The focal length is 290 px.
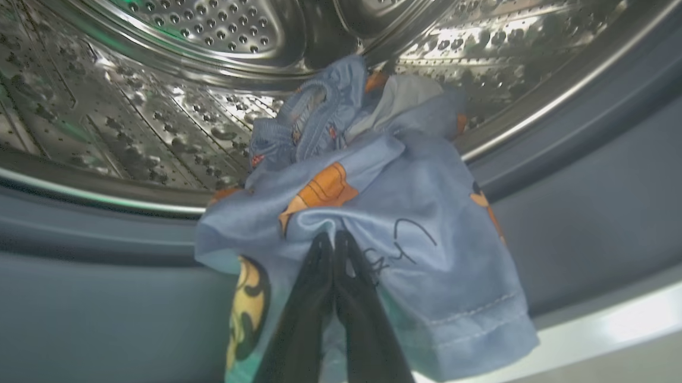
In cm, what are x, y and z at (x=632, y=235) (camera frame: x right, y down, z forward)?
(10.5, 1.6, 10.3)

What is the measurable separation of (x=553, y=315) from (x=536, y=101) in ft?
0.339

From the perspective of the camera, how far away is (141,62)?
1.074 ft

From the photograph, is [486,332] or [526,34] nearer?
[486,332]

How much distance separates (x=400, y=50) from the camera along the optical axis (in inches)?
14.53

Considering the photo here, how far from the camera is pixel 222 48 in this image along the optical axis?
14.34 inches

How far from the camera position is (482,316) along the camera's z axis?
0.303ft

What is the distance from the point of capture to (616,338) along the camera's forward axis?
0.159 metres

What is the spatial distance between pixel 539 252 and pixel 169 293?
0.149 metres

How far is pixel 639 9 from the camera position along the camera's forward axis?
11.7 cm

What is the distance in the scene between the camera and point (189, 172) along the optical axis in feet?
0.944

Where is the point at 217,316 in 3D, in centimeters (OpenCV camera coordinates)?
(-4.9, 4.9, 11.7)

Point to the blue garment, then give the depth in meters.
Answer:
(414, 218), 0.105 meters

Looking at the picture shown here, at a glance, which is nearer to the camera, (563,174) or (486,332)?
(486,332)

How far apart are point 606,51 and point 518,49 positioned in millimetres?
164

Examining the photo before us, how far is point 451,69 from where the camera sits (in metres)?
0.318

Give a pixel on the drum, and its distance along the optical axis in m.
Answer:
[141,128], 0.283 m

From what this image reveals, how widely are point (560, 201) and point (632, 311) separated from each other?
0.298ft

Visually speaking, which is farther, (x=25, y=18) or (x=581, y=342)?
(x=25, y=18)
